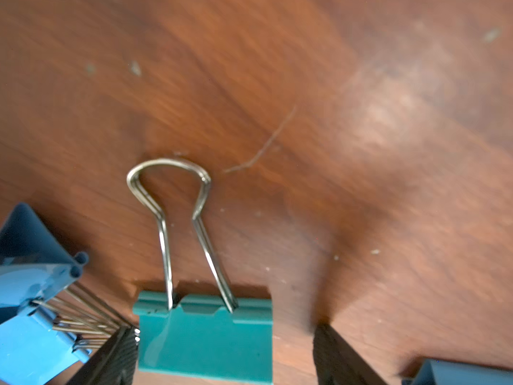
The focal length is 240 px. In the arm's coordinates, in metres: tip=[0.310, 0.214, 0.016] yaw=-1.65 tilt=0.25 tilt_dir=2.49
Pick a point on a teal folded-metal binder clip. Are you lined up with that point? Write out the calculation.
Teal folded-metal binder clip: pixel (205, 336)
Where the gripper would land: (228, 341)
Error right in the picture ≈ -0.008 m
Error up in the picture ≈ 0.011 m
Picture right, in the arm's axes = (cos(yaw), sin(yaw)) = (cos(-1.65), sin(-1.65)) = (-0.079, -0.997)
Picture up, in the arm's axes = (-sin(yaw), cos(yaw)) = (0.997, -0.079)
Move = error right × picture right + error up × picture up = -0.008 × (-0.079, -0.997) + 0.011 × (0.997, -0.079) = (0.012, 0.007) m
Target = tip + move = (0.310, 0.214) + (0.012, 0.007) = (0.322, 0.221) m
Length of the move = √(0.012² + 0.007²) = 0.014 m
Lined up (within 0.02 m)? 0.014 < 0.02, so yes
